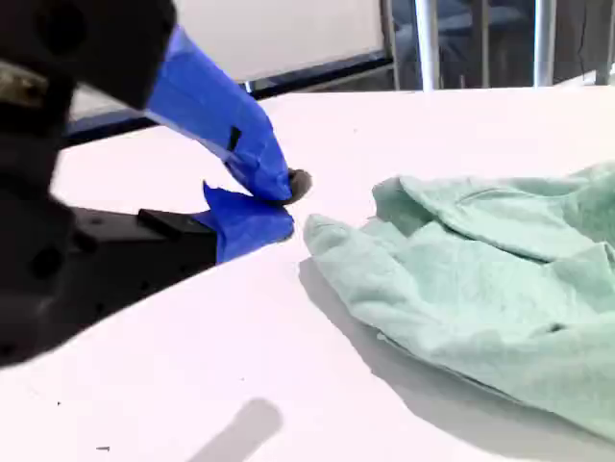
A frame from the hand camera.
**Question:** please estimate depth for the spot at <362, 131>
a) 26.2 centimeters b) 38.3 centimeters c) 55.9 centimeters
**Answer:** b

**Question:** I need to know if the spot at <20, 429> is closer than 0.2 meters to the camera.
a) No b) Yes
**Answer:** b

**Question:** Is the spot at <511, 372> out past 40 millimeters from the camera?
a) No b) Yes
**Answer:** b

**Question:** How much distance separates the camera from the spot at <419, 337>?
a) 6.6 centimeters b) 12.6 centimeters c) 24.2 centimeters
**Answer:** b

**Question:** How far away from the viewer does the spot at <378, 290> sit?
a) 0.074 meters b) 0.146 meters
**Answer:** b

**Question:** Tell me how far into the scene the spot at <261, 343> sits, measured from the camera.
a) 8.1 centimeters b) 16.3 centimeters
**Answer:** b

